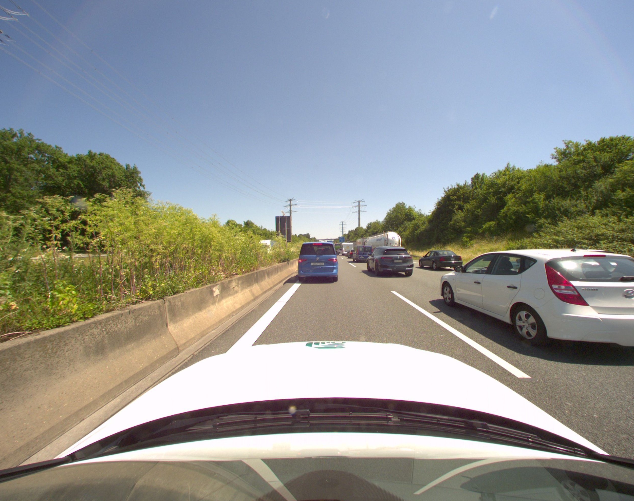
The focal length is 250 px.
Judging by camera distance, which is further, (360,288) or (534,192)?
(534,192)

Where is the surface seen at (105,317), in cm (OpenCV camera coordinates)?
(-243, 76, 289)

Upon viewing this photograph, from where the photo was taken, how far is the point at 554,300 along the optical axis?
11.1 ft

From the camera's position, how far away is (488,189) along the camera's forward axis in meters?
35.3

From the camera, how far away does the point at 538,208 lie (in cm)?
2487

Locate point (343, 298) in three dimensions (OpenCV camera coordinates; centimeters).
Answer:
(81, 146, 758)

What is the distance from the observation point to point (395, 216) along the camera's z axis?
243 ft

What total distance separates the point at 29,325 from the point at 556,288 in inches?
241

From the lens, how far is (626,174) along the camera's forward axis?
19050 millimetres

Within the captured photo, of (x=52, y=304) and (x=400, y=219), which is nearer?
(x=52, y=304)

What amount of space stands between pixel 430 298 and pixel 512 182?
1342 inches

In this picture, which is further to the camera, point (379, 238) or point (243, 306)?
point (379, 238)

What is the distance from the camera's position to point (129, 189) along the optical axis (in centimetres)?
445

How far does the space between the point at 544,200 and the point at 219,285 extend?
30373mm

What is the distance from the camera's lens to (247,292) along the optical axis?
7.56m

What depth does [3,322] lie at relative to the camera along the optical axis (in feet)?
6.96

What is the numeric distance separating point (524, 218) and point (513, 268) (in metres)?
28.8

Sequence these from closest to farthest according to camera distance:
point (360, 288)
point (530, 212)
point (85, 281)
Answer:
point (85, 281) → point (360, 288) → point (530, 212)

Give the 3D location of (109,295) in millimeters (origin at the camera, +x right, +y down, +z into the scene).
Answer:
(-2671, 565, 3222)

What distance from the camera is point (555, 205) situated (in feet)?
74.3

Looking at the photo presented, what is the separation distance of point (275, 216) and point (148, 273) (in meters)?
16.4

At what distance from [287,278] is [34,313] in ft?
36.6

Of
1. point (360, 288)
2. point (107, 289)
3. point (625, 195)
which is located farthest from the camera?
point (625, 195)
